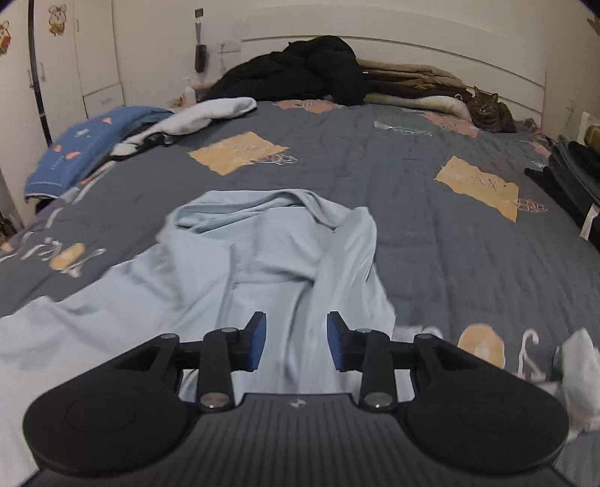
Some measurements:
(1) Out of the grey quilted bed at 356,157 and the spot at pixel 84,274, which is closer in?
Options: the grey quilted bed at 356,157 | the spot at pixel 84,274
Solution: the spot at pixel 84,274
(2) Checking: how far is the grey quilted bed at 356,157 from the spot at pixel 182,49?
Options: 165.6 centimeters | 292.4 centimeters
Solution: 165.6 centimeters
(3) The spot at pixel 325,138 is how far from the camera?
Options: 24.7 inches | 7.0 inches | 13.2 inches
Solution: 24.7 inches
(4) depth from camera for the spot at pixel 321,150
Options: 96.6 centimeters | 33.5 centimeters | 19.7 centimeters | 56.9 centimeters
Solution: 56.9 centimeters
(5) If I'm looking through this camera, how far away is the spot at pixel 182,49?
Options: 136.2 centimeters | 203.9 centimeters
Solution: 136.2 centimeters
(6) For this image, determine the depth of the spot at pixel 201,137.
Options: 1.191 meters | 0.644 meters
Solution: 0.644 meters
